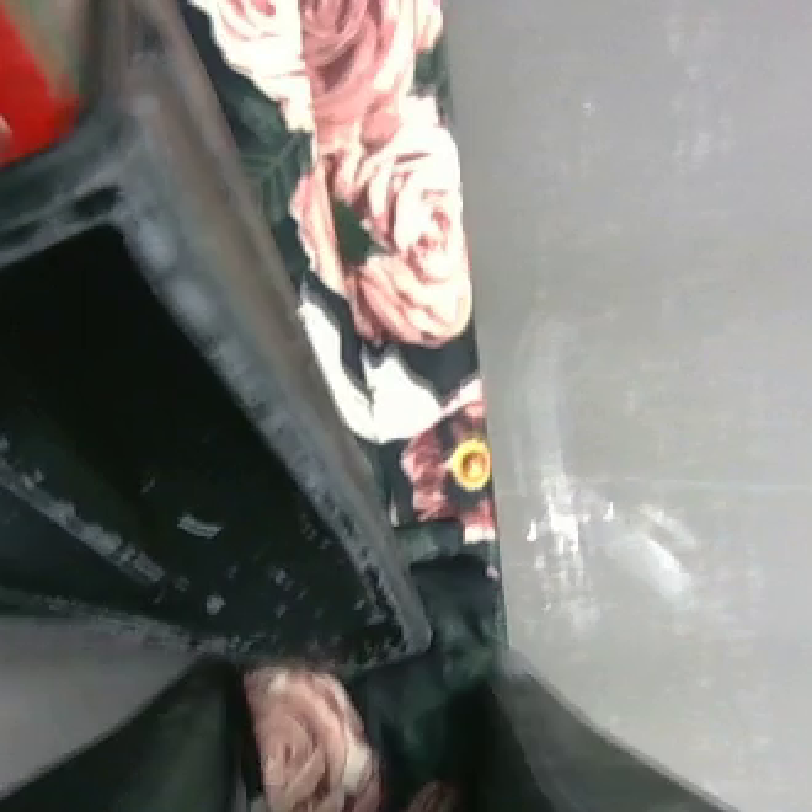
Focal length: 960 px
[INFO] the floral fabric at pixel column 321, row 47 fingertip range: 9 cm
